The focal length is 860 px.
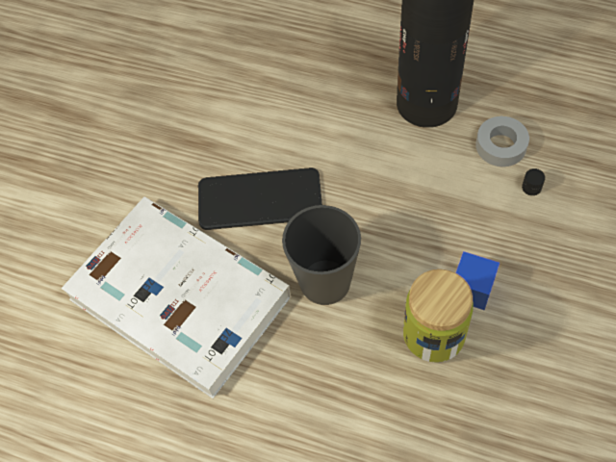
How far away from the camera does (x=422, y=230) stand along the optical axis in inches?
38.71

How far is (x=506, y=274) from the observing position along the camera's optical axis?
0.950m

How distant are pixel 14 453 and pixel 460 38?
0.636m

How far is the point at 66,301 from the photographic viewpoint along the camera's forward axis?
37.97 inches

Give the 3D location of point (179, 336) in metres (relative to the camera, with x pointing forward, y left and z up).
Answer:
(0.903, 0.134, -0.110)

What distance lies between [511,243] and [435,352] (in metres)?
0.174

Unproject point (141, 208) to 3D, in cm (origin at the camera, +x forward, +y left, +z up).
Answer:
(98.3, 18.9, 2.6)

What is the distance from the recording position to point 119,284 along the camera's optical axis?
3.075 feet

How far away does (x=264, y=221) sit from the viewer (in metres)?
0.992

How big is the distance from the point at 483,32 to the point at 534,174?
240 millimetres

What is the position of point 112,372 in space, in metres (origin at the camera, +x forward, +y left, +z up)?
(0.920, 0.208, -0.150)

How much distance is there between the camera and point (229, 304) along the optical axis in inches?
36.14

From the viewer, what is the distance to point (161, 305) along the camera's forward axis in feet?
3.025

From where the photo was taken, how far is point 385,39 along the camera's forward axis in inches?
44.27

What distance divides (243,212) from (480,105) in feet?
1.066

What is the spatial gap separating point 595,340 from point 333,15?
0.541m

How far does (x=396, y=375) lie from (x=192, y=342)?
0.704 feet

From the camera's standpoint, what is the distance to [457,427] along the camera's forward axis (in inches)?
34.25
